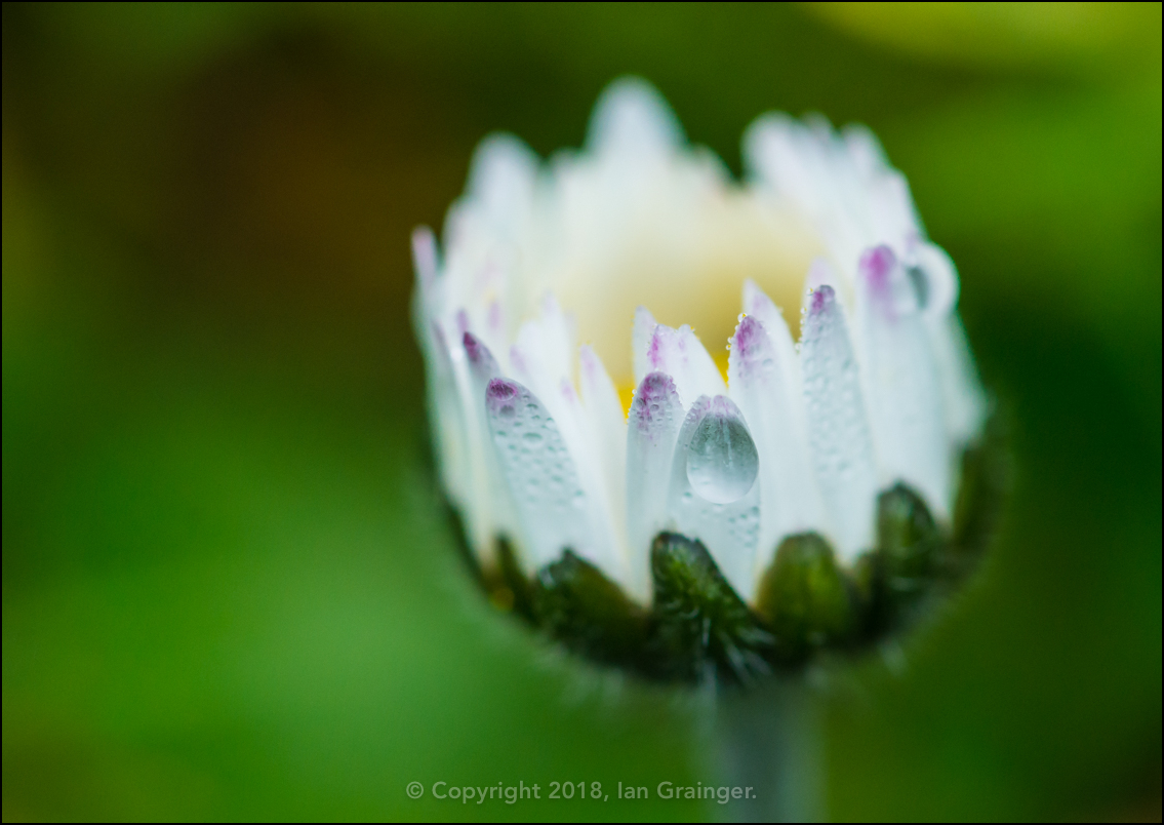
- What width must the gripper clear to close on the daisy flower, in cm? Format: JSON
- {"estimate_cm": 1.0}
- What's the 3D distance the white petal at (837, 426) to the daisy flower at (697, 392), in cm? Format: JSON
- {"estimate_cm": 0.3}
- Where along the depth axis is the green sepal at (701, 618), counting from the camera, in cm? Format: JSON
- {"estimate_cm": 3.0}
- What's the z-distance of the daisy flower from the camera, in cm? Format: JSON
- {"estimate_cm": 2.9}
- Camera-to-tiny water bead at (722, 456) range, in cm? Format: JSON
- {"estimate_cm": 2.8}
- Please estimate how far the green sepal at (701, 618) lies from the tiny water bead at (722, 456). Give it in cm. Format: JSON
- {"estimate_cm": 0.3}
